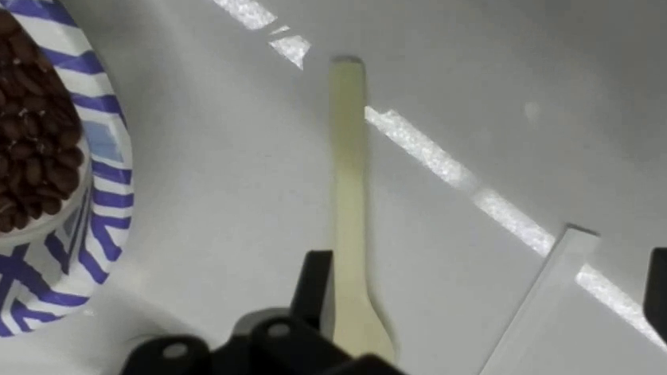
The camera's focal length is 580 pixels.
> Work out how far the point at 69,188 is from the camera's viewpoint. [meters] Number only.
0.22
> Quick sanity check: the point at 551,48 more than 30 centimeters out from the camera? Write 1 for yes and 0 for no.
0
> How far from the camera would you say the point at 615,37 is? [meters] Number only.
0.19
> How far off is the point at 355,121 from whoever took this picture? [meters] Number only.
0.21
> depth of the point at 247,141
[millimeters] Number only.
216
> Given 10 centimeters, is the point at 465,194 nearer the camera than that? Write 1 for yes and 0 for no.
0
